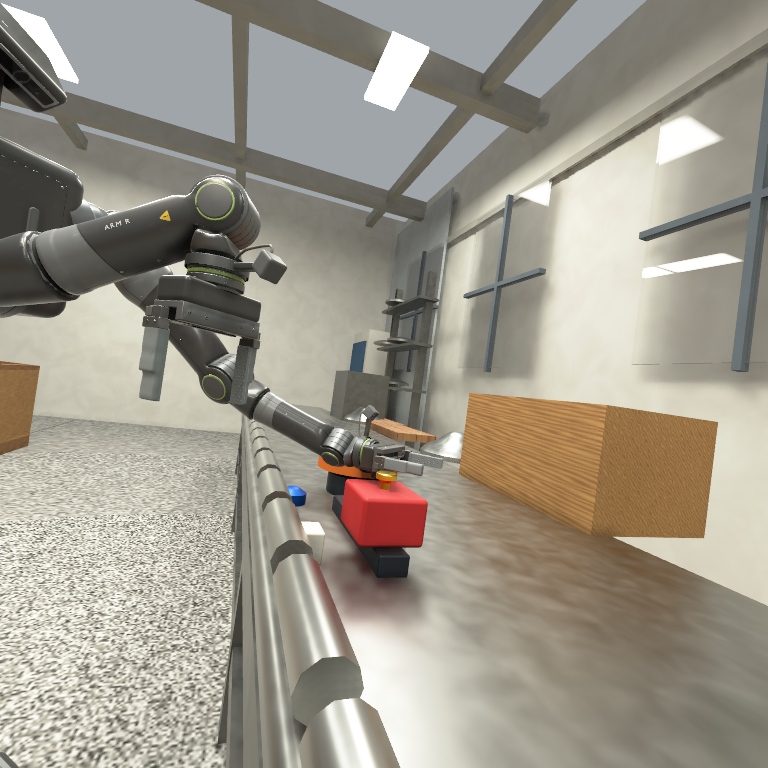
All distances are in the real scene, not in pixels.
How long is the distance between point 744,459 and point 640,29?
12.137 ft

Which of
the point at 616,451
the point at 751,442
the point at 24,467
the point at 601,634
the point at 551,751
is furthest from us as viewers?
the point at 24,467

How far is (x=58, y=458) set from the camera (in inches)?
171.04

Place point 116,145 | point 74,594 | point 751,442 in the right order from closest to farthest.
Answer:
point 74,594
point 751,442
point 116,145

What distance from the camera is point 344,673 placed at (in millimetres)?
370

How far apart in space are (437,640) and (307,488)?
0.72 m

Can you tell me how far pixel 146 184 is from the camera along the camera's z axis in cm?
724.4

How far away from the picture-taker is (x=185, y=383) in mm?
7531

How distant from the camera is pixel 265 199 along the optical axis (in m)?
7.90

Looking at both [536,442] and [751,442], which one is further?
[751,442]

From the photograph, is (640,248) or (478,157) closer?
(640,248)

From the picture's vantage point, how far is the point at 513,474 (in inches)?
55.85

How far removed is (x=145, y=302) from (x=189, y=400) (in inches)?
291.24

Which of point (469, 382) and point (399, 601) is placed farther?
point (469, 382)

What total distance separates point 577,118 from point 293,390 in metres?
6.14

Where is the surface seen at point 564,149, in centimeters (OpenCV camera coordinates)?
(187.9, -244.2, 430.9)

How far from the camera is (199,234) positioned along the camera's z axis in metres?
0.45

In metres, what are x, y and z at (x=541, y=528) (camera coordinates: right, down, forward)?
(0.420, 0.386, 1.104)

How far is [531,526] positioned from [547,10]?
427.7 centimetres

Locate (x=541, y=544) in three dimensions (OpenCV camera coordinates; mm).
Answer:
(369, 376, 970)

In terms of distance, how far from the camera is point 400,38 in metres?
3.71

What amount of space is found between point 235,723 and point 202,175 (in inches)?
335.22

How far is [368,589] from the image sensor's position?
63.7cm
